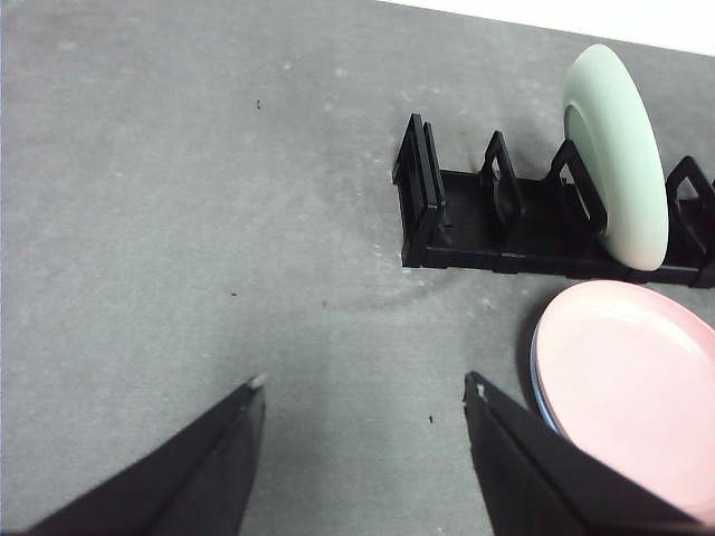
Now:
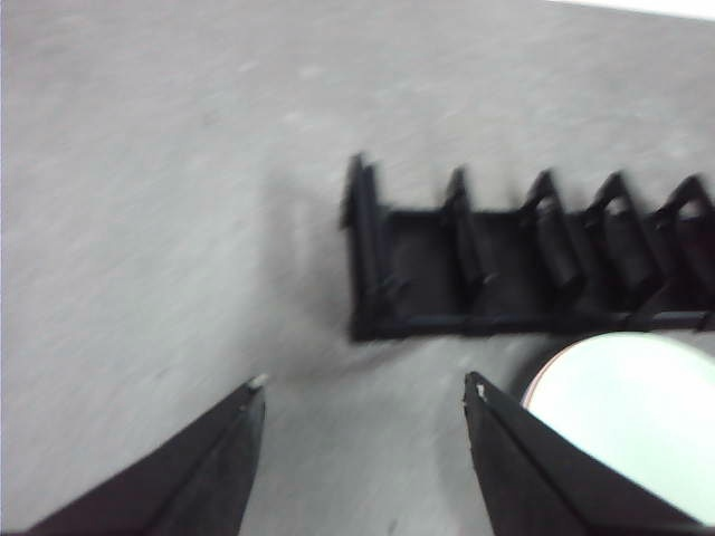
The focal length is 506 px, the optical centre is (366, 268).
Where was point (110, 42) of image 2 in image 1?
[171, 37]
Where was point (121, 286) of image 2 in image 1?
[194, 227]
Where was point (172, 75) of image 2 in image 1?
[227, 66]
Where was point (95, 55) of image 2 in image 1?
[160, 46]
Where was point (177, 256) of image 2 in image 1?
[239, 207]
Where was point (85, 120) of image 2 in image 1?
[155, 96]
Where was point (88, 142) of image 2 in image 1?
[159, 114]
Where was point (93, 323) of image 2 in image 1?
[172, 254]
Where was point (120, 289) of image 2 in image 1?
[193, 229]
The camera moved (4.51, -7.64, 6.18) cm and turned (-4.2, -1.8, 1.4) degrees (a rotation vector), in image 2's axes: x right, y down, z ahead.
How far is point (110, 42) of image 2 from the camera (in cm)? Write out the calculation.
Same point in image 1: (171, 37)
Lens distortion: small
Without the rotation = (171, 37) rotated by (4.2, 1.8, -1.4) degrees = (176, -1)
Disparity in x = 176 - 110 = 66 px
Pixels from centre = 176 - 366 = -190 px
Depth = (focal length * move right - pixels from centre * move ahead) / disparity = (506 * 4.51 - (-190) * 6.18) / 66 = (2282.06 - (-1174.2)) / 66 = 3456.26 / 66 = 52.4 cm
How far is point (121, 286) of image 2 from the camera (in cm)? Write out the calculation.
Same point in image 1: (194, 227)
Lens distortion: small
Without the rotation = (194, 227) rotated by (4.2, 1.8, -1.4) degrees = (209, 194)
Disparity in y = 194 - 286 = -92 px
Pixels from centre = 194 - 268 = -74 px
Depth = (focal length * move down - pixels from centre * move ahead) / disparity = (506 * (-7.64) - (-74) * 6.18) / (-92) = (-3865.84 - (-457.32)) / (-92) = -3408.52 / (-92) = 37.0 cm
